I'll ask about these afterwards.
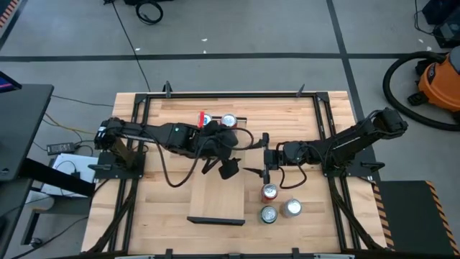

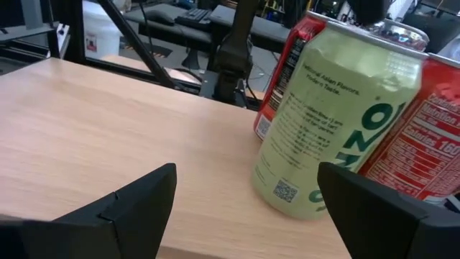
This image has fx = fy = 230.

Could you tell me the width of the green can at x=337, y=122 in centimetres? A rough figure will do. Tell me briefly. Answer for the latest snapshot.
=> My estimate is 6 cm.
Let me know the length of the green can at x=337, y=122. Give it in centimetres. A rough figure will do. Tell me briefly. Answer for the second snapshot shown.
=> 13 cm or so.
